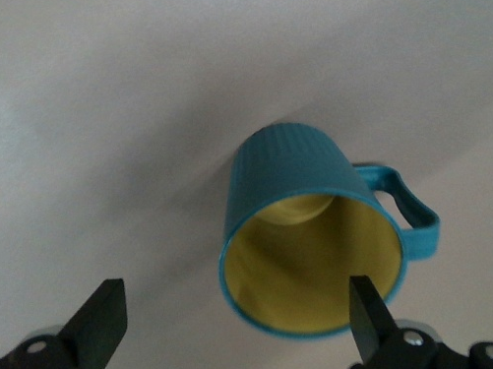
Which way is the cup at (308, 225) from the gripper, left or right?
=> right
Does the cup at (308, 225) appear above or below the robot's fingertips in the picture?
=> above
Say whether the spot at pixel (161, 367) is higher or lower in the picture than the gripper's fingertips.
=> lower
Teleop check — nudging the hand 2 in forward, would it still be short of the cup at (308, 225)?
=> yes
